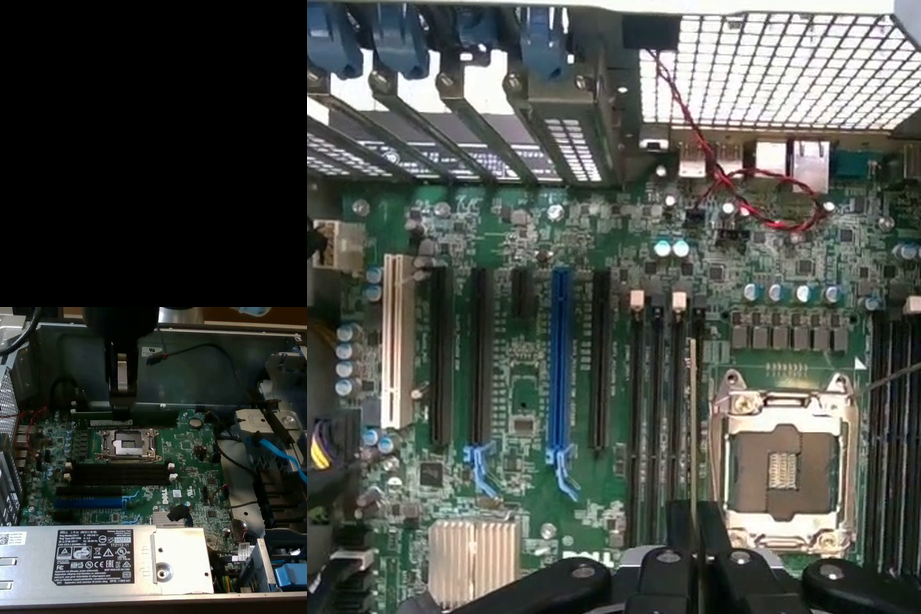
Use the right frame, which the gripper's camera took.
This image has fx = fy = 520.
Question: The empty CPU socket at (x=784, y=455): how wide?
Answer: 0.074 m

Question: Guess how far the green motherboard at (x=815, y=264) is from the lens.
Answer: 0.269 m

